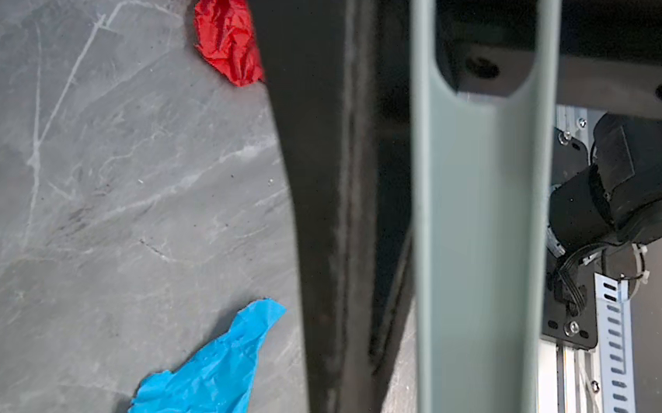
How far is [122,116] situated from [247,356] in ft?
0.47

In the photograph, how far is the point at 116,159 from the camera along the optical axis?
13.04 inches

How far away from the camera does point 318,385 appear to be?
73mm

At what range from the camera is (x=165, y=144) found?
0.34m

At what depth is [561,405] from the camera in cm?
36.1

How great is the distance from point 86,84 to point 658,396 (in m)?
0.47

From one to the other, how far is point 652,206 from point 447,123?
1.016 feet

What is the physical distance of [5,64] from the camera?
0.33 meters

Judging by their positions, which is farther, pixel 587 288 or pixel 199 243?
pixel 587 288

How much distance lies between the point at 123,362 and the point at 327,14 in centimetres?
25.8

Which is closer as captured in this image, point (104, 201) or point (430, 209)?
point (430, 209)

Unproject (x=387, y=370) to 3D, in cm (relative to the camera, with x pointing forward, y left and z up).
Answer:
(8.7, -0.9, -2.6)

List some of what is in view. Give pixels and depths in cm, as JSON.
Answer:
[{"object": "grey-green brush", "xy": [477, 293], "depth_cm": 7.2}]

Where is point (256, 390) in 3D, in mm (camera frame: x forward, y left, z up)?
(298, 39, -96)

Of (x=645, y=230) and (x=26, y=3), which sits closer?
(x=645, y=230)

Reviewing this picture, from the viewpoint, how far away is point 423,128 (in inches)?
2.81

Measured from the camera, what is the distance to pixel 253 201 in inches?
13.66

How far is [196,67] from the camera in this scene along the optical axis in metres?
0.37
